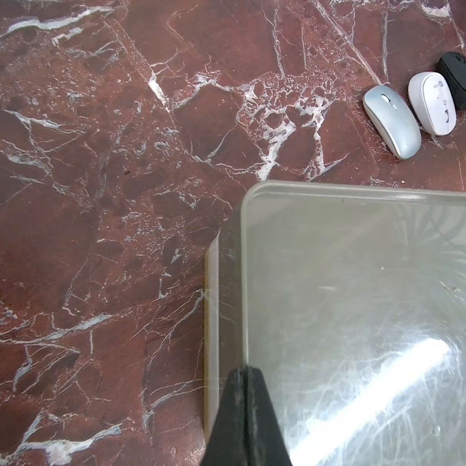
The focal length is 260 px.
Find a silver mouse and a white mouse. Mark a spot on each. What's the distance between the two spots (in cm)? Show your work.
Silver mouse: at (388, 110), depth ≈ 37.7 cm
White mouse: at (430, 96), depth ≈ 39.3 cm
Difference across the image ≈ 7.7 cm
Depth difference = 39.3 − 37.7 = 1.6 cm
Straight-line distance = √(difference across the image² + depth difference²) = √(7.7² + 1.6²) = 7.9 cm
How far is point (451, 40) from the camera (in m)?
0.464
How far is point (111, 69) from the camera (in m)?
0.321
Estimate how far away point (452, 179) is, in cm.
41.5
